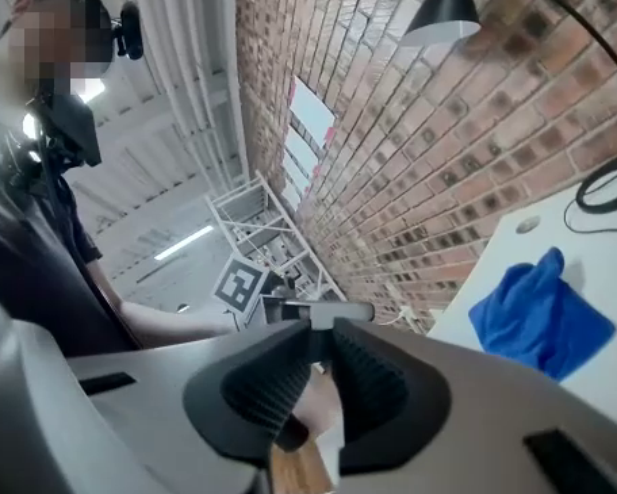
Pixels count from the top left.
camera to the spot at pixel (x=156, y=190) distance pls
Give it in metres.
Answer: It's 2.589 metres away.
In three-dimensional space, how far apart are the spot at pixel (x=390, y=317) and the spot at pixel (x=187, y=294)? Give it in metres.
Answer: Around 4.085 metres, point to point.
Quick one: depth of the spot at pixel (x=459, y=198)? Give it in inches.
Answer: Depth: 18.6 inches.
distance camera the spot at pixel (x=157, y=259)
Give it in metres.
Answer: Roughly 3.670 metres from the viewpoint.
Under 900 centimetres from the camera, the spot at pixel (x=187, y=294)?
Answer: yes
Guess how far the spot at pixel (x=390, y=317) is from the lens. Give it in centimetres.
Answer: It's 138.7 centimetres away.
